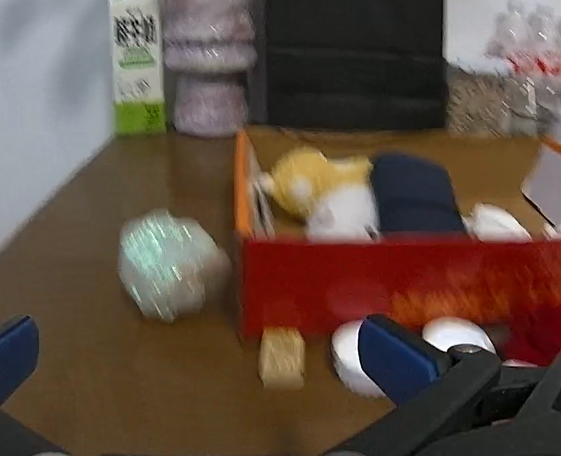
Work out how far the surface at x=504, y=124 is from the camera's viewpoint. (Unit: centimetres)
71.3 cm
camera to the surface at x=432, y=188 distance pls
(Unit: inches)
14.7 in
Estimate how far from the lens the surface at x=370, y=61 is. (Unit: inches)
26.3 in
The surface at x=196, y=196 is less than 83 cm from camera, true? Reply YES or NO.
YES
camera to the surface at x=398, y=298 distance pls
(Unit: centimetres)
28.4 cm
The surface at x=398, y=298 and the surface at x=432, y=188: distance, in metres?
0.124 m
